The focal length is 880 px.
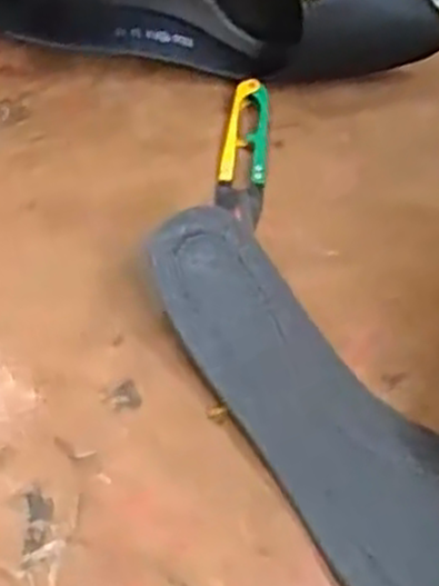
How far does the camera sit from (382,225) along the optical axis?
0.449 meters

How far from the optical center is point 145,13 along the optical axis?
0.471 m

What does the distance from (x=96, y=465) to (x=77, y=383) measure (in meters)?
0.039

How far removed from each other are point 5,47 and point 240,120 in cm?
14.2

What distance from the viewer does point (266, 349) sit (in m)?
0.385

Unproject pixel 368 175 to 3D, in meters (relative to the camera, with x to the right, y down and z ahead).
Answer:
(0.077, -0.062, 0.463)

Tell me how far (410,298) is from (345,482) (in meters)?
0.102

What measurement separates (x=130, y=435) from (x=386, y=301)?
137 mm

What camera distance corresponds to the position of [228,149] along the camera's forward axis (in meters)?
0.459

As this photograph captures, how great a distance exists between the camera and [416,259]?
1.435 feet

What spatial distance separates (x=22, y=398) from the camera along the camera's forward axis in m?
0.374

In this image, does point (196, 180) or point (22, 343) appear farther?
point (196, 180)

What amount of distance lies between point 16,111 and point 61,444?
0.628 feet

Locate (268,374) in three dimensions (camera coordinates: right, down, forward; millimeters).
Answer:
(20, 33, 381)

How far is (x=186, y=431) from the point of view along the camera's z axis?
373 mm

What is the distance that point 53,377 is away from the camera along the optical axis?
0.381m

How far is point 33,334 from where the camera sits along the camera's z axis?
15.40 inches

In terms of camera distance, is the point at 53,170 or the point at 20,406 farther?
the point at 53,170

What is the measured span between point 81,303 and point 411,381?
0.150m

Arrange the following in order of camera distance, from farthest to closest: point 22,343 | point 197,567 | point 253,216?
point 253,216 → point 22,343 → point 197,567

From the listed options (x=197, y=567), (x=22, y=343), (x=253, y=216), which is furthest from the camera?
(x=253, y=216)

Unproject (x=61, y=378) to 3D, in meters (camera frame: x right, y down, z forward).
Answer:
(-0.069, 0.037, 0.382)
